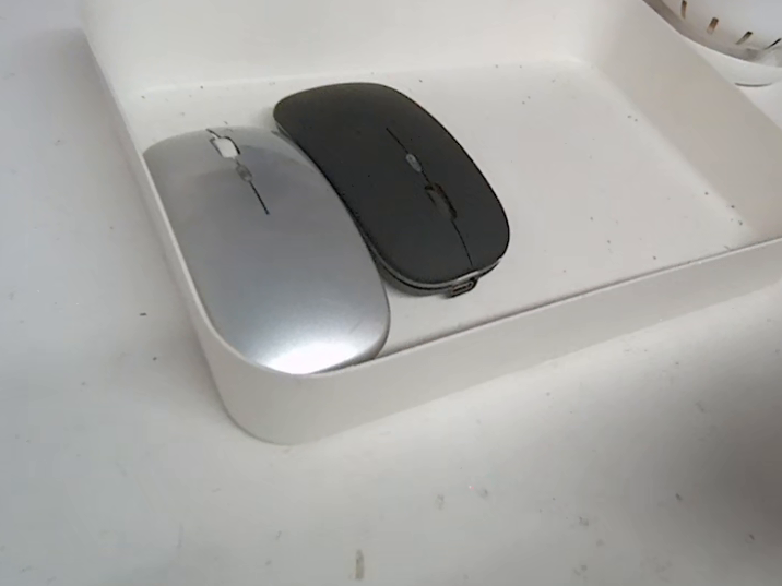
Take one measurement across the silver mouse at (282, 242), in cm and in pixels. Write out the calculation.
Physical size ≈ 5.4 cm
Edge pixels: (192, 279), (350, 215)
Apparent size = √((350 - 192)² + (279 - 215)²) = 170 px
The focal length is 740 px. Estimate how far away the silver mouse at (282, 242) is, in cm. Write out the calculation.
Distance from the camera = focal length · physical size / apparent size = 740 · 5.4 / 170 = 23.5 cm
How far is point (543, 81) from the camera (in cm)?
39.3
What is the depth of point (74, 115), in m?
0.284
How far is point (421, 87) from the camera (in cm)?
35.8
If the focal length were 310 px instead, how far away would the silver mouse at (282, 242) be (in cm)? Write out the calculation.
Distance from the camera = focal length · physical size / apparent size = 310 · 5.4 / 170 = 9.8 cm
